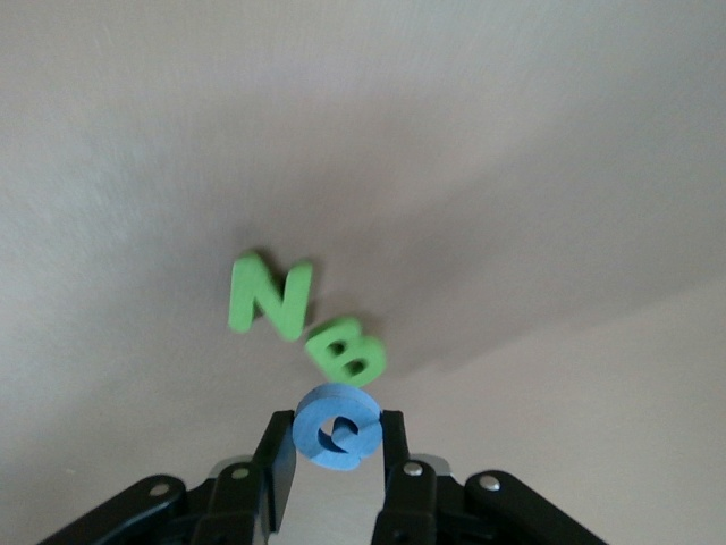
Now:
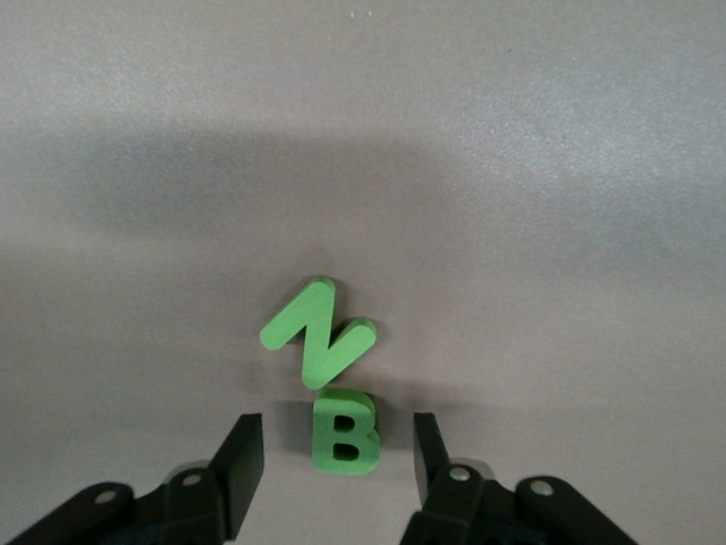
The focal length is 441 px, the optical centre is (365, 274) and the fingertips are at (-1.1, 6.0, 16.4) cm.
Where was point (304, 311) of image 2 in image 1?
[245, 288]
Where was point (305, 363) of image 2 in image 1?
[275, 324]
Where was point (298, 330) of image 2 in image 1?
[252, 304]
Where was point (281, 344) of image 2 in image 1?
[249, 323]
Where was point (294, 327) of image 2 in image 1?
[248, 304]
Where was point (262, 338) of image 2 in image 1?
[234, 327]
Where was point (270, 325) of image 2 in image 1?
[231, 313]
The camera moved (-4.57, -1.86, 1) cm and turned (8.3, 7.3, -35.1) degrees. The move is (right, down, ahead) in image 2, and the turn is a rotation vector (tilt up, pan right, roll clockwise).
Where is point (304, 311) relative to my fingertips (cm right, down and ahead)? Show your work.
In image 1: (245, 288)
Lens distortion: small
Corrected for the turn = (245, 288) rotated by (-8.3, -7.3, 35.1) degrees = (180, 258)
Parallax in x = 180 - 304 = -124 px
Pixels from centre = 180 - 365 = -185 px
Depth = (focal length * move right - pixels from centre * move ahead) / parallax = (441 * (-4.57) - (-185) * 1) / (-124) = (-2015.37 - (-185)) / (-124) = -1830.37 / (-124) = 14.8 cm
Right of the camera = (x - centre x) * depth / focal length = (304 - 365) * 14.8 / 441 = -2.0 cm
Down from the camera = (y - centre y) * depth / focal length = (311 - 274) * 14.8 / 441 = 1.2 cm
From the fingertips = (right, down, depth) - fingertips = (-2.0, 1.2, 14.8) - (-1.1, 6.0, 16.4) = (-0.9, -4.8, -1.6) cm
Between the fingers? no
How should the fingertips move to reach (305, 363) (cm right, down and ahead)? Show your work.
In image 1: (275, 324)
Lens distortion: small
Corrected for the turn = (275, 324) rotated by (-8.3, -7.3, 35.1) degrees = (183, 307)
Parallax in x = 183 - 305 = -122 px
Pixels from centre = 183 - 365 = -182 px
Depth = (focal length * move right - pixels from centre * move ahead) / parallax = (441 * (-4.57) - (-182) * 1) / (-122) = (-2015.37 - (-182)) / (-122) = -1833.37 / (-122) = 15.0 cm
Right of the camera = (x - centre x) * depth / focal length = (305 - 365) * 15.0 / 441 = -2.0 cm
Down from the camera = (y - centre y) * depth / focal length = (363 - 274) * 15.0 / 441 = 3.0 cm
From the fingertips = (right, down, depth) - fingertips = (-2.0, 3.0, 15.0) - (-1.1, 6.0, 16.4) = (-0.9, -3.0, -1.4) cm
Between the fingers? no
